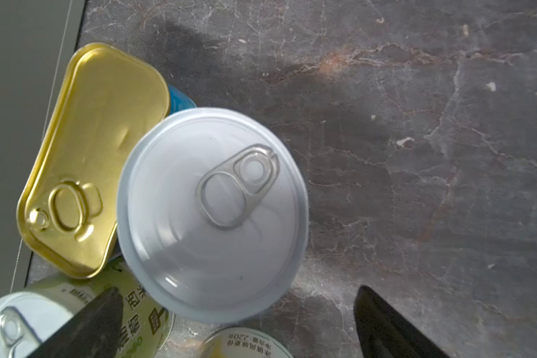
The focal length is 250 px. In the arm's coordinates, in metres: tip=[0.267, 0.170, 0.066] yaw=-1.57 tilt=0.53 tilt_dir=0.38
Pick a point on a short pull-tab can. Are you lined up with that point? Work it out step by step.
Short pull-tab can: pixel (212, 213)
Going straight down, the gripper lands at: (235, 305)
Error right in the image ≈ -0.008 m
Error up in the image ≈ 0.033 m
Image right, in the arm's axes = (cos(yaw), sin(yaw)) = (cos(-1.57), sin(-1.57)) = (0.001, -1.000)
Image up, in the arm's axes = (-sin(yaw), cos(yaw)) = (1.000, 0.001)
Move = error right × image right + error up × image up = -0.008 × (0.001, -1.000) + 0.033 × (1.000, 0.001) = (0.033, 0.008) m
New position = tip + move = (0.267, 0.170) + (0.033, 0.008) = (0.300, 0.178) m
Distance to move = √(0.033² + 0.008²) = 0.034 m
Lined up (within 0.02 m)? 0.034 ≥ 0.02, so no
